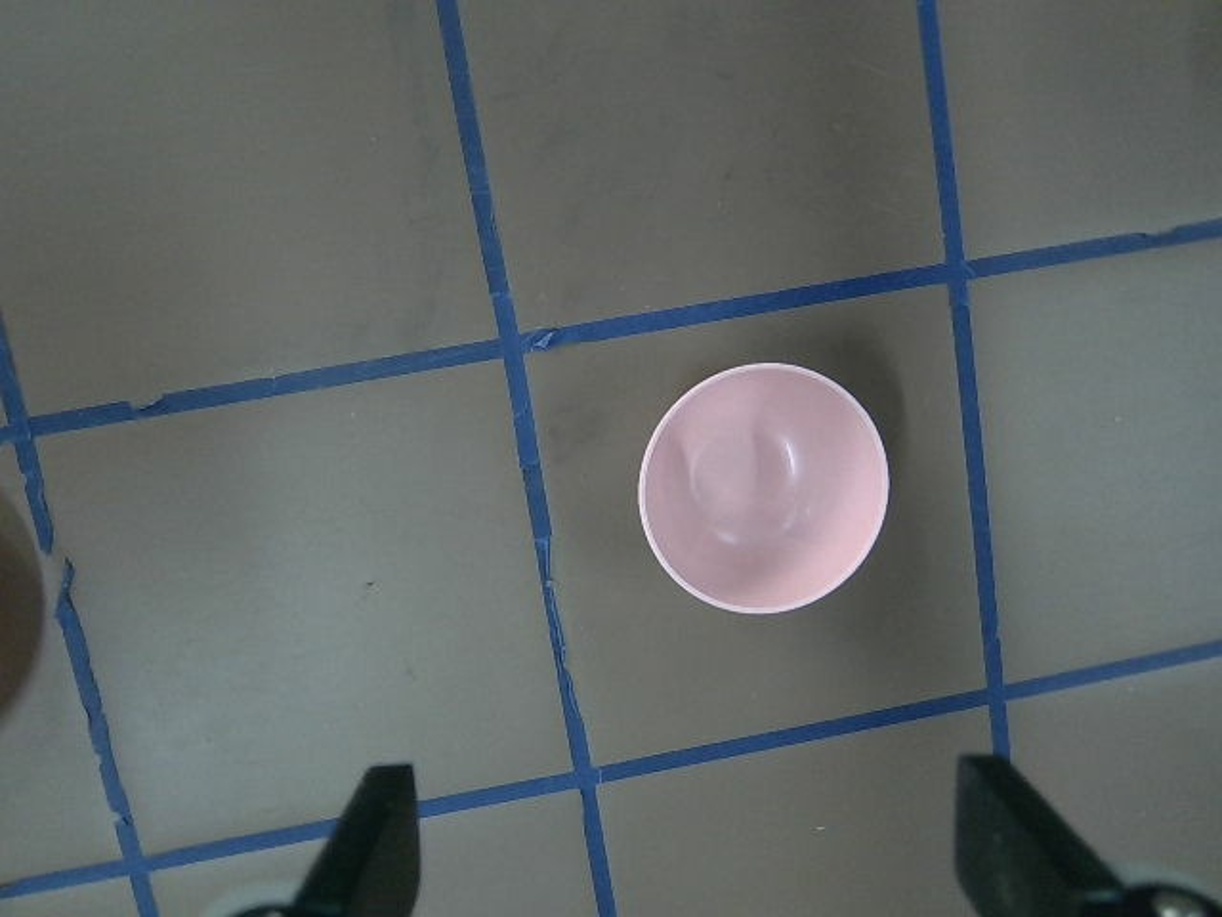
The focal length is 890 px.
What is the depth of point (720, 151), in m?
0.44
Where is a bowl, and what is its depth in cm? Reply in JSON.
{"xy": [760, 495], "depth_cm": 46.8}
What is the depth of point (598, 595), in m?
0.47
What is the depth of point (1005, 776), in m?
0.14
